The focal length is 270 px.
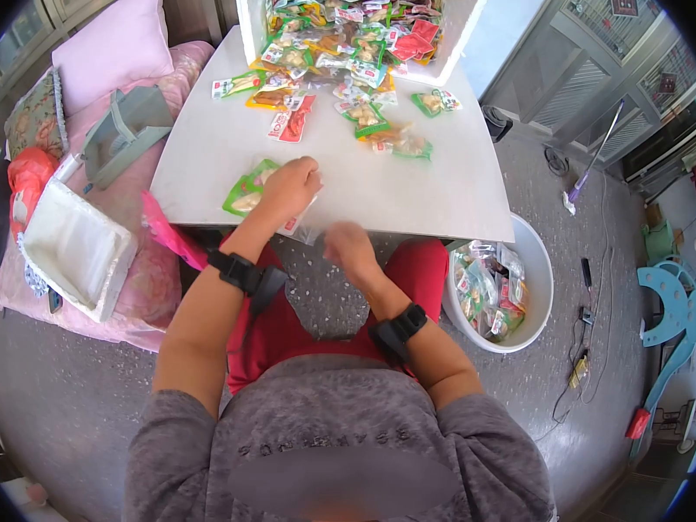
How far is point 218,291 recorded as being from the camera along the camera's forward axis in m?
0.282

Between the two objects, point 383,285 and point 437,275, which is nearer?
point 383,285

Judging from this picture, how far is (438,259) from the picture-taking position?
1.706ft

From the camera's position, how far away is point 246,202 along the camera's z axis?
430 millimetres

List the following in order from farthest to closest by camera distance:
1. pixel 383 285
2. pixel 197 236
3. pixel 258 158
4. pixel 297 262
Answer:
1. pixel 297 262
2. pixel 197 236
3. pixel 258 158
4. pixel 383 285

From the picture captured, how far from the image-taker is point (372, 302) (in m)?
0.385

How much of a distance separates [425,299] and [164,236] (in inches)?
20.62

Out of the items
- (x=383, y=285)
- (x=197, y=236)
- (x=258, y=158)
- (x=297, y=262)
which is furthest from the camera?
(x=297, y=262)

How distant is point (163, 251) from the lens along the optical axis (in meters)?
0.544

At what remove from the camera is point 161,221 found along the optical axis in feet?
1.340

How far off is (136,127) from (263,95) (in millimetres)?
387

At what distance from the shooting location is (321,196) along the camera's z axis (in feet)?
1.530

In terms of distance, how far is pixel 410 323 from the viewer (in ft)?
1.187

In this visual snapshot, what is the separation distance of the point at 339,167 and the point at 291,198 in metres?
0.178

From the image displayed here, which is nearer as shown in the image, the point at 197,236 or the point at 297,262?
the point at 197,236

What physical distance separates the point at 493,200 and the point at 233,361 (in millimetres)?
623

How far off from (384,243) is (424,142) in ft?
1.631

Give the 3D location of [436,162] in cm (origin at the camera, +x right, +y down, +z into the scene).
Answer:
(18.9, -20.9, 51.9)

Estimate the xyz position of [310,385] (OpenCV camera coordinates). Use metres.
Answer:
(-0.039, 0.133, 0.259)

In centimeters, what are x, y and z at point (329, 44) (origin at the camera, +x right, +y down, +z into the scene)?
(-4.3, -53.5, 49.6)

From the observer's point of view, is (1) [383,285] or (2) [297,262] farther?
(2) [297,262]

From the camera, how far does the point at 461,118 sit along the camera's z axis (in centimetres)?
57.2

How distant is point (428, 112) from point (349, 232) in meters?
0.409
